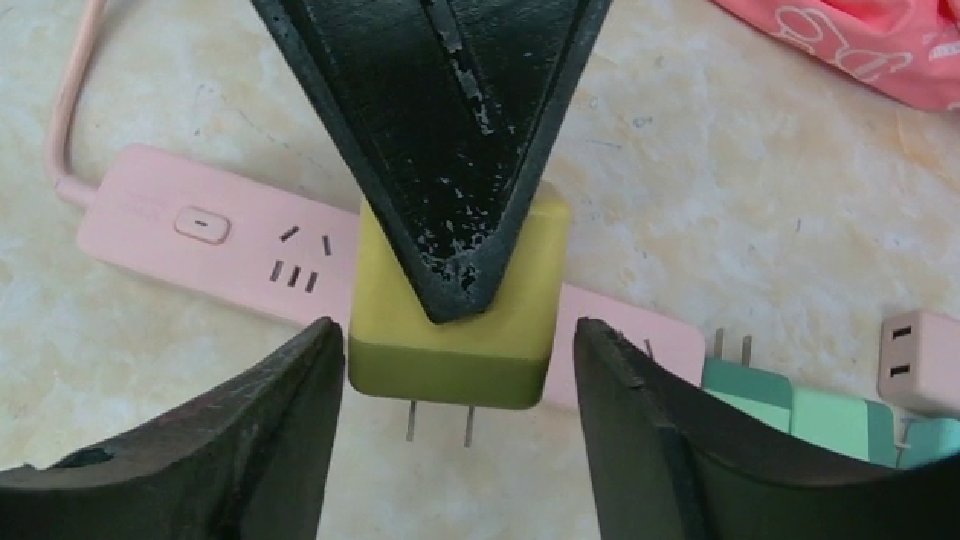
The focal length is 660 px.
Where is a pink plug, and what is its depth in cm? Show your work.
Location: (945, 366)
Edges: (937, 416), (956, 319)
Size in the image = √((956 − 937)² + (416 − 319)²) = 99 px
True size ≈ 4.4 cm
Depth = focal length × true size ÷ size in the image = 660 × 4.4 ÷ 99 = 29.3 cm
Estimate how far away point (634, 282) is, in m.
0.29
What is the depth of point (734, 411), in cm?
9.3
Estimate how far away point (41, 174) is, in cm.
25.2
